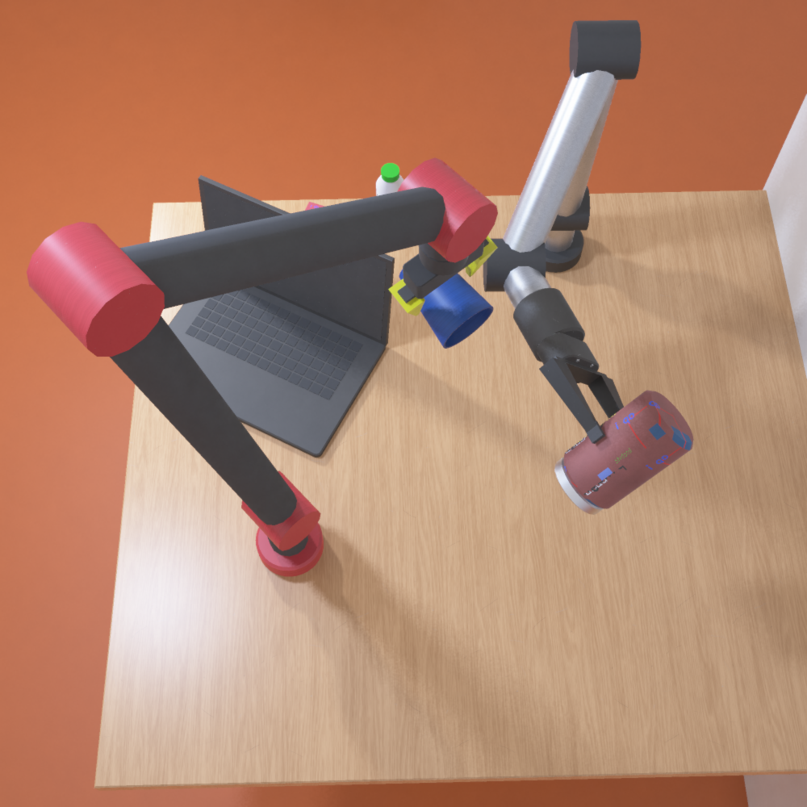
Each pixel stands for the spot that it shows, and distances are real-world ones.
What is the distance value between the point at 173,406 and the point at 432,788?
1.31 m

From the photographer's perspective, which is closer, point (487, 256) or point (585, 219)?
point (487, 256)

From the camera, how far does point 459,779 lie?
4.782 feet

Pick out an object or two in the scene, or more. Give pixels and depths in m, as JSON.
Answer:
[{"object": "jar", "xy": [624, 453], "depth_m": 1.256}]

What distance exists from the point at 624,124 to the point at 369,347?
1392 millimetres

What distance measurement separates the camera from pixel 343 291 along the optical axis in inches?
66.20

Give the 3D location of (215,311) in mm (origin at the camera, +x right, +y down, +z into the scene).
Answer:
(-303, -148, 1767)

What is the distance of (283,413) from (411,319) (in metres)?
0.26

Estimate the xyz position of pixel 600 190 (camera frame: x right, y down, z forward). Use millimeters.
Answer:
(488, -531, 2717)

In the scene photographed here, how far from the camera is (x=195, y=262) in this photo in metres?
0.89

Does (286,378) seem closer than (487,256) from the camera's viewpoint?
No

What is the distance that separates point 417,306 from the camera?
4.167 ft

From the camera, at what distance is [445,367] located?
1732 millimetres

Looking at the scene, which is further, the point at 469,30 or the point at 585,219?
the point at 469,30

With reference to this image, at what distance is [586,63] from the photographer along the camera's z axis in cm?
133.3

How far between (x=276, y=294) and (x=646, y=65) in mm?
1585

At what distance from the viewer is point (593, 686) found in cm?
150.4

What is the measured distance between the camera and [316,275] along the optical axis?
168.3cm
